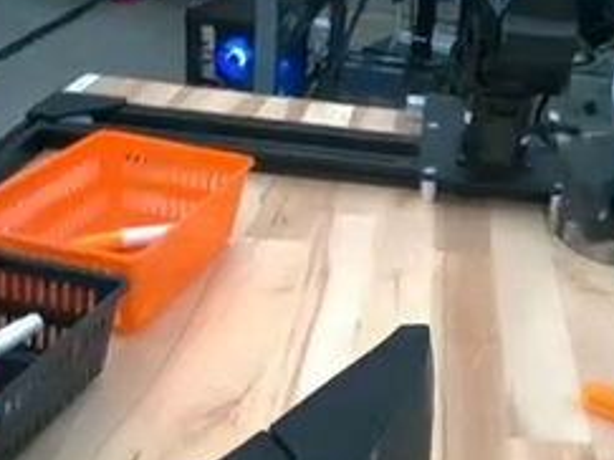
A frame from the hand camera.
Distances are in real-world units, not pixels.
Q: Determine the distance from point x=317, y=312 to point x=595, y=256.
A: 21.7 centimeters.
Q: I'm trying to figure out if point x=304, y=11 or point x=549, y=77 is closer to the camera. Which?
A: Point x=549, y=77.
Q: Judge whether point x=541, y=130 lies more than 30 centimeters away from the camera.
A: Yes.
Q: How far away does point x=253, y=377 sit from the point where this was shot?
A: 45.3 centimeters.
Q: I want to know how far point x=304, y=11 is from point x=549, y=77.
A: 190.7 centimeters.
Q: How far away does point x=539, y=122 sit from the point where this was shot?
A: 64.9 centimeters.
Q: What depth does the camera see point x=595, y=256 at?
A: 57.9 centimeters.
